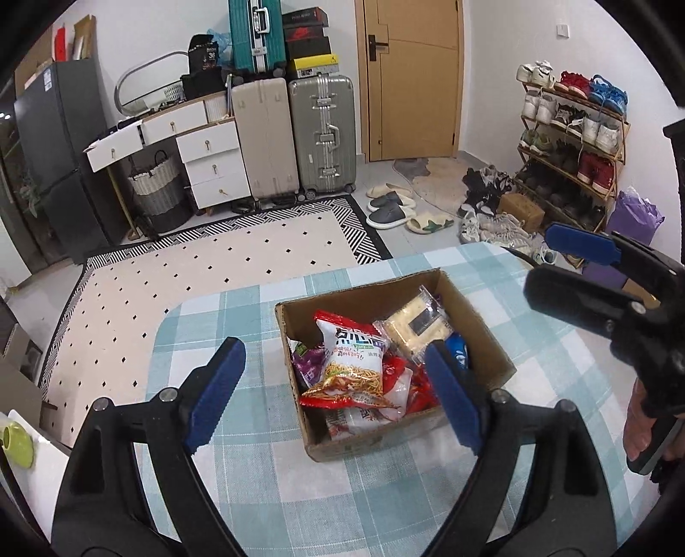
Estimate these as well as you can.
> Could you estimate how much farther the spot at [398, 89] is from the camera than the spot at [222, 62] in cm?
67
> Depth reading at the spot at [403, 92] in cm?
175
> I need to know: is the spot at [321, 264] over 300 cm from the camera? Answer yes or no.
No.
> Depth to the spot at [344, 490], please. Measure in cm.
22
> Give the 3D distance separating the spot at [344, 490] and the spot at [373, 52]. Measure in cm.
229
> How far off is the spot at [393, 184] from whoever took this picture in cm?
176
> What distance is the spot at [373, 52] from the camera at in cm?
148
